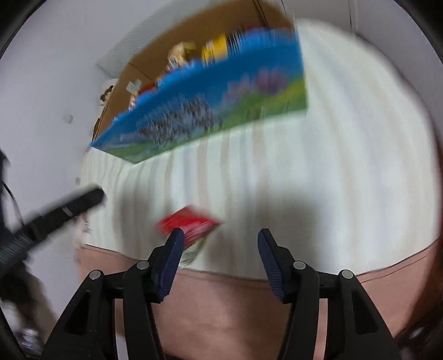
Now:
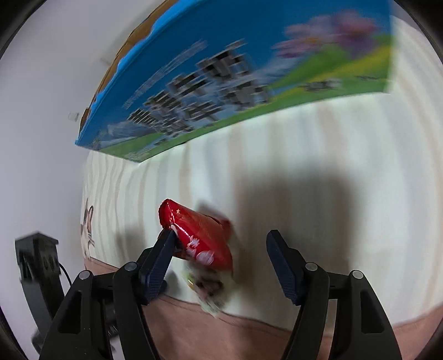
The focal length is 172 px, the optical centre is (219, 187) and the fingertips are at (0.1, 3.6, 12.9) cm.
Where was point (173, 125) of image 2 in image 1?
[164, 136]
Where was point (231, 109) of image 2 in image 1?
[199, 130]
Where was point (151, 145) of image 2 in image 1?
[147, 151]
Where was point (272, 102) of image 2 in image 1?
[225, 124]
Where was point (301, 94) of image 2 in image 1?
[243, 119]
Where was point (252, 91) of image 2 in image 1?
[212, 120]
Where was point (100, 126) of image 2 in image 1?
[116, 134]
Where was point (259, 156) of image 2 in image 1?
[215, 161]
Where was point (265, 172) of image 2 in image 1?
[218, 172]
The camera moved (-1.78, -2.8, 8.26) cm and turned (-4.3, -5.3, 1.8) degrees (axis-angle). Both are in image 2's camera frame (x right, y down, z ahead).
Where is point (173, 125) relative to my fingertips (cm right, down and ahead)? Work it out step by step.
In image 1: (164, 136)
Lens distortion: small
Corrected for the turn = (164, 136) rotated by (4.3, 5.3, -1.8) degrees = (178, 125)
Parallax in x = 178 - 173 = 5 px, too small to triangulate
Depth by eye ≈ 15.7 cm
Right of the camera ≈ -4.6 cm
Down from the camera ≈ -6.2 cm
From the fingertips = (right, down, depth) - fingertips = (-4.6, -6.2, 15.7) - (0.1, 3.6, 12.9) = (-4.7, -9.8, 2.8) cm
Is that point where the fingertips would close? no
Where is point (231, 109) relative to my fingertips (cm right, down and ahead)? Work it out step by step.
In image 1: (199, 130)
Lens distortion: too large to triangulate
Depth by eye ≈ 13.5 cm
Right of the camera ≈ 1.0 cm
Down from the camera ≈ -6.7 cm
From the fingertips = (right, down, depth) - fingertips = (1.0, -6.7, 13.5) - (0.1, 3.6, 12.9) = (0.9, -10.3, 0.6) cm
Is that point where the fingertips would close? no
